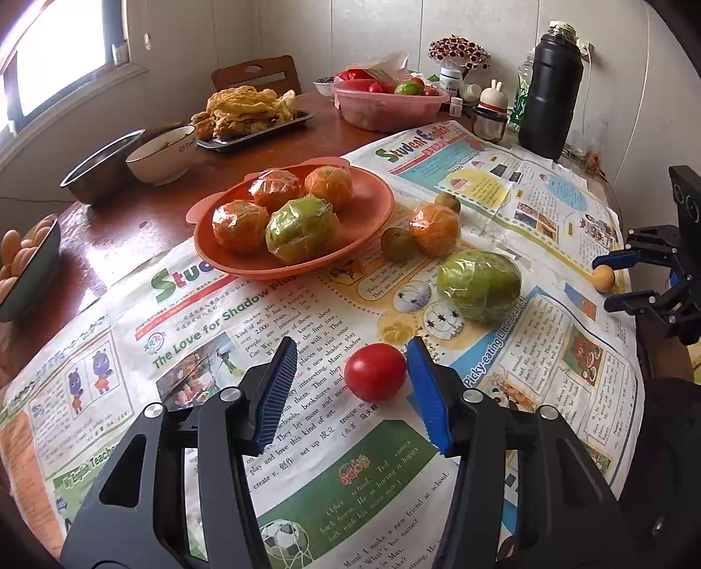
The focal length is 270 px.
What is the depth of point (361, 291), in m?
0.17
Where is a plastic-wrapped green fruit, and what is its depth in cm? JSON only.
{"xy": [483, 281], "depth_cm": 13.4}
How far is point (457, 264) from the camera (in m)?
0.15
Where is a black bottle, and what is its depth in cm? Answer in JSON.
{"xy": [541, 135], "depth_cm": 36.1}
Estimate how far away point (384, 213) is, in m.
0.19
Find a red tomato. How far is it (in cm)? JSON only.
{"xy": [376, 370], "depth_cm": 11.4}
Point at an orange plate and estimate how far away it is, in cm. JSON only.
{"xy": [371, 206], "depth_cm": 21.6}
